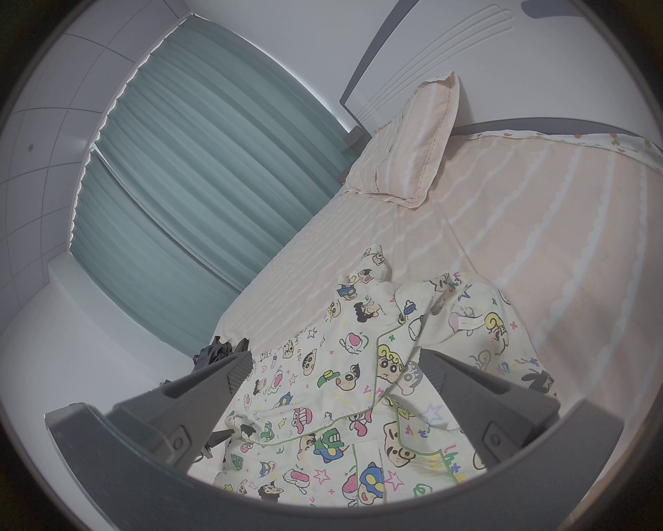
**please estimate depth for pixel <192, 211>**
131.4 cm

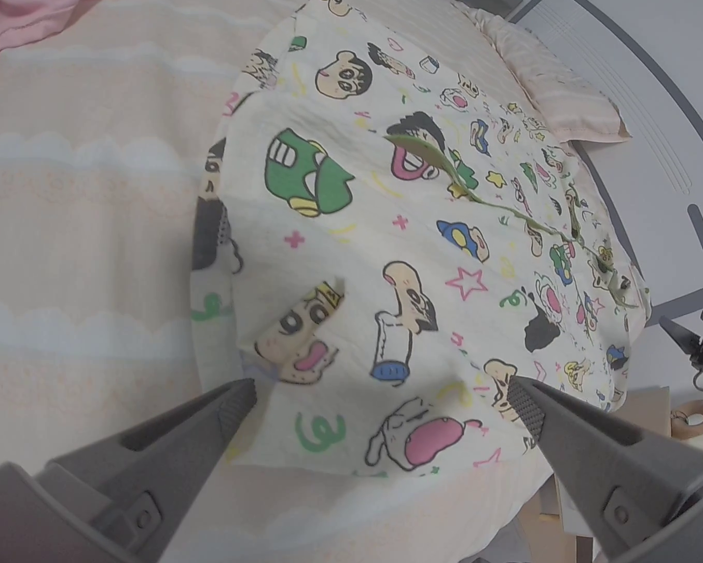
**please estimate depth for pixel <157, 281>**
9.0 cm

